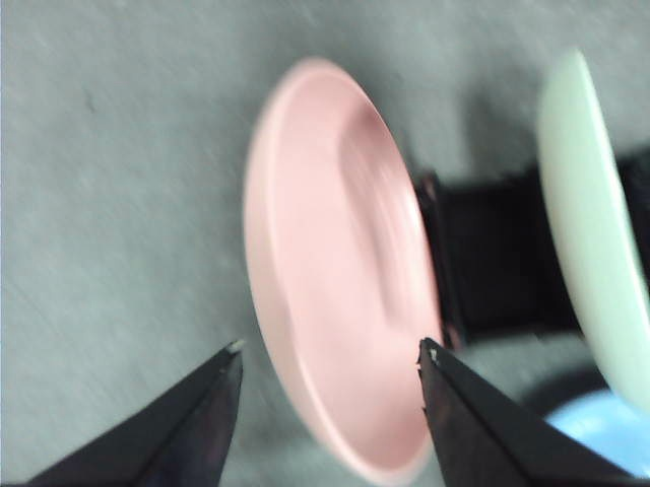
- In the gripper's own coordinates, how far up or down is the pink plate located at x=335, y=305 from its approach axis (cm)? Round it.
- You'd move 5 cm down.
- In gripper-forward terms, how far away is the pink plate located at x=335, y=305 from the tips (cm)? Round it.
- Estimated 12 cm.
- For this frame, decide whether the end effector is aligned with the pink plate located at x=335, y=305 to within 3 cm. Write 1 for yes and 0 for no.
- 0
